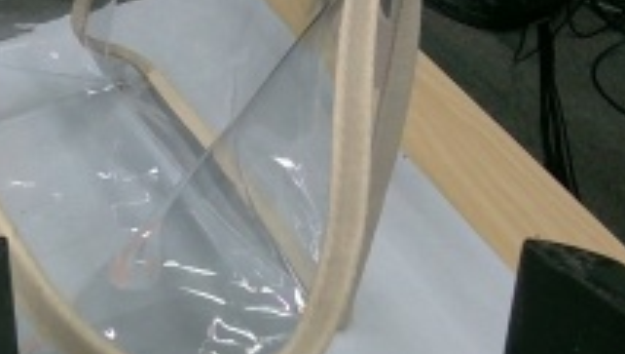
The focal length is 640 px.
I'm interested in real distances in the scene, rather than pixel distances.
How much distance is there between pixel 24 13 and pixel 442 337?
1.068 ft

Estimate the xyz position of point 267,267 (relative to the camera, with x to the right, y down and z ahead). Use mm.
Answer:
(-25, 49, 338)

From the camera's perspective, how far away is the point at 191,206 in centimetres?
35.2

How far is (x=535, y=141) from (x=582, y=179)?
11.6 cm

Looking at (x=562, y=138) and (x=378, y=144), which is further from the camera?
(x=562, y=138)

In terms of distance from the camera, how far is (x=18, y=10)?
1.317 ft

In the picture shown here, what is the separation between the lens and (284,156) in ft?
1.258

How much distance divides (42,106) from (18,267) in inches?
11.77

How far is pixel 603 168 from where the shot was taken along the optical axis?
4.568 feet

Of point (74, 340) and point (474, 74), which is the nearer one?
point (74, 340)

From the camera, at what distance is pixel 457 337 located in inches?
13.24

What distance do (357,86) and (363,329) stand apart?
194mm

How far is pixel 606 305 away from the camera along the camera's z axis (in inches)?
3.27

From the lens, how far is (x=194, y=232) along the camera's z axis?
342mm

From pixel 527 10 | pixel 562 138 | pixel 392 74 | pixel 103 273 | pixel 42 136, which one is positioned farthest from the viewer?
pixel 527 10

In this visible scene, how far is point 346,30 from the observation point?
16.8cm

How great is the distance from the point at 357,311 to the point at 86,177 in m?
0.168

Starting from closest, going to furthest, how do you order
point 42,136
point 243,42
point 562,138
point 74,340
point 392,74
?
point 74,340 < point 392,74 < point 42,136 < point 243,42 < point 562,138

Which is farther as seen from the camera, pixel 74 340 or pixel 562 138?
pixel 562 138

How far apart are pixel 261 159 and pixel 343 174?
0.224 m

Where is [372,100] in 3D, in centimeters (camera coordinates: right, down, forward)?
(1.4, -1.8, 16.3)

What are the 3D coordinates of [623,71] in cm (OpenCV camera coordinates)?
(69.3, -23.3, 159.7)

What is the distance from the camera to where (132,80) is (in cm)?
39.8
